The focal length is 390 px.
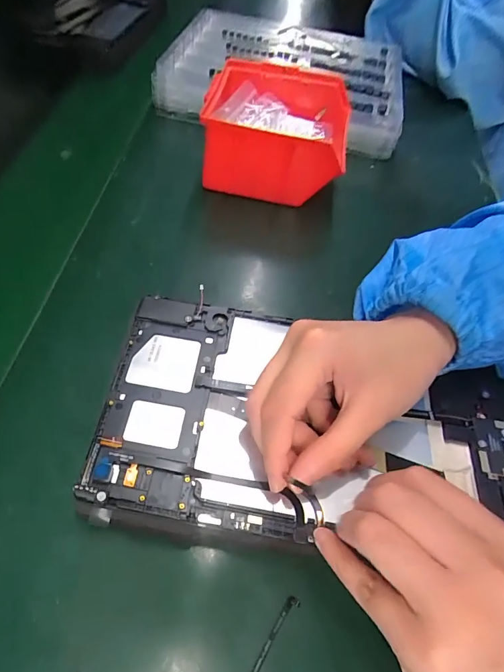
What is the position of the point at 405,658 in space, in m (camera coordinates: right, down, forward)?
(0.058, 0.122, 0.138)

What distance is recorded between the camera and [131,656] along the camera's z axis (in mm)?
166

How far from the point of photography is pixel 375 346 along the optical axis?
21.1 cm

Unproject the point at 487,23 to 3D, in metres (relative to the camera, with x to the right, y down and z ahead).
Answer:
(0.271, -0.359, 0.573)

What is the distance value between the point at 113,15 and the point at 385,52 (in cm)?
38.9

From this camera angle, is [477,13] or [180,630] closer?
[180,630]

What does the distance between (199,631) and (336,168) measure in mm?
376

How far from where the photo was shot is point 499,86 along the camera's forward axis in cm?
62.7

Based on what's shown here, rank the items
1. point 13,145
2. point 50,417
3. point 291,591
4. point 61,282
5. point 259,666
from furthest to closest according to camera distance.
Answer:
point 13,145, point 61,282, point 50,417, point 291,591, point 259,666

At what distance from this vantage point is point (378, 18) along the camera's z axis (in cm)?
62.5

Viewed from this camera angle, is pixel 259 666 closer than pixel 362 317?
Yes

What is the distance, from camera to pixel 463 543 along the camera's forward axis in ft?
0.498

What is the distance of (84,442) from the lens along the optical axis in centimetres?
24.1

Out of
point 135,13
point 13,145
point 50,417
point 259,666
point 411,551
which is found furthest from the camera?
point 13,145

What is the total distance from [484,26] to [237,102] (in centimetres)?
34.6

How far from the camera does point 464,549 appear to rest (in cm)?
15.0

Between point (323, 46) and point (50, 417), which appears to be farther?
point (323, 46)

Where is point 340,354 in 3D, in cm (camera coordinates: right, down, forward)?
(4.3, 1.1, 20.2)

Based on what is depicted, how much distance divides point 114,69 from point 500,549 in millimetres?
713

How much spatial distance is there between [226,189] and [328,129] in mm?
131

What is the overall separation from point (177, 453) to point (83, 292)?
0.593ft

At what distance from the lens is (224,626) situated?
184 mm

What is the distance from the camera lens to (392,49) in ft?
2.023
